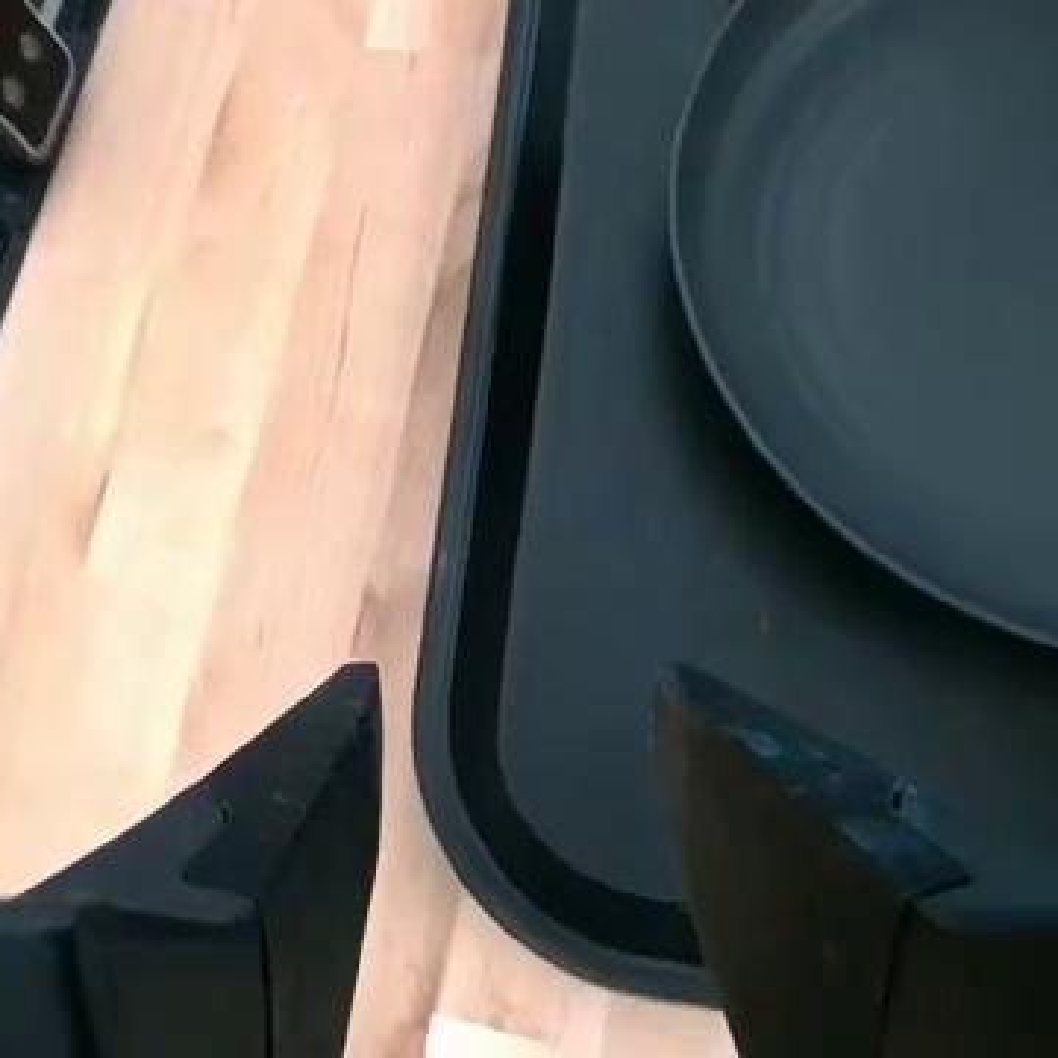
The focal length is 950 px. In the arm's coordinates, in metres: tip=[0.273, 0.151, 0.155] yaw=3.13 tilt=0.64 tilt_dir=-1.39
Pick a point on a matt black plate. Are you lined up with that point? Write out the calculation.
Matt black plate: pixel (1035, 324)
Going straight down, the gripper lands at: (561, 757)
Gap right in the picture: about 0.141 m
Gap up in the picture: about 0.122 m
Picture right, in the arm's axes = (cos(yaw), sin(yaw)) = (cos(3.13), sin(3.13)) = (-1.000, 0.012)
Picture up, in the arm's axes = (-sin(yaw), cos(yaw)) = (-0.012, -1.000)
Move = gap right * picture right + gap up * picture up = 0.141 * (-1.000, 0.012) + 0.122 * (-0.012, -1.000) = (-0.142, -0.120) m
Goal = tip + move = (0.273, 0.151) + (-0.142, -0.120) = (0.131, 0.031) m
Distance to move = sqrt((-0.142)^2 + (-0.120)^2) = 0.186 m
Lined up (within 0.02 m)? 0.186 >= 0.02, so no
